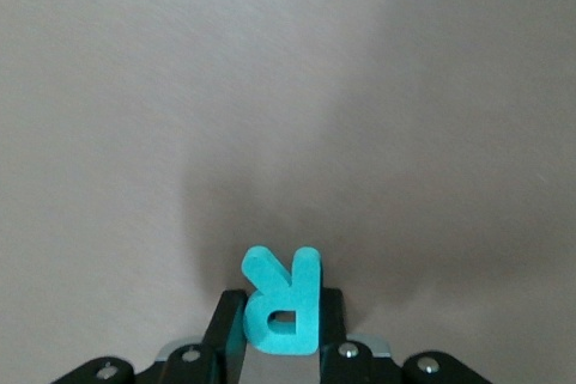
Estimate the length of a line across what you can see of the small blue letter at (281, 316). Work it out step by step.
Real span ≈ 2.9 cm
Edge pixels: (281, 263), (281, 353)
Span in the image = 353 - 263 = 90 px
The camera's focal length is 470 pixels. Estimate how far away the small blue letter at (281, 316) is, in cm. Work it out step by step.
Depth = focal length × real span / span in the image = 470 × 2.9 / 90 = 15.1 cm
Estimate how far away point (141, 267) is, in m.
0.159
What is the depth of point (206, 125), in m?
0.153
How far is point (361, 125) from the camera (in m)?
0.152
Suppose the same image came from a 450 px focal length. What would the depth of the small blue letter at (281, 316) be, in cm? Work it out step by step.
Depth = focal length × real span / span in the image = 450 × 2.9 / 90 = 14.5 cm
